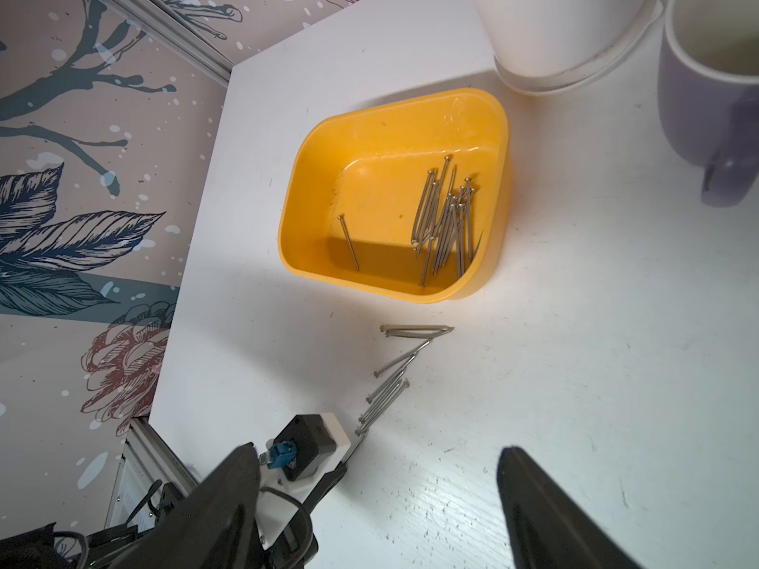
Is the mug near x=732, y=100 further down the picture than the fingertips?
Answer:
No.
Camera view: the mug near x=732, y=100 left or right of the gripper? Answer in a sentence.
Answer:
The lateral correction needed for the mug near x=732, y=100 is to the right.
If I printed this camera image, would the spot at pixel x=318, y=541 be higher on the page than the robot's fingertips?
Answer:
No.
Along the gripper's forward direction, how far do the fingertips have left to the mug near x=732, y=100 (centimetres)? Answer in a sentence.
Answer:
Looking down the gripper's axis, the fingertips are behind the mug near x=732, y=100 by 9.9 centimetres.
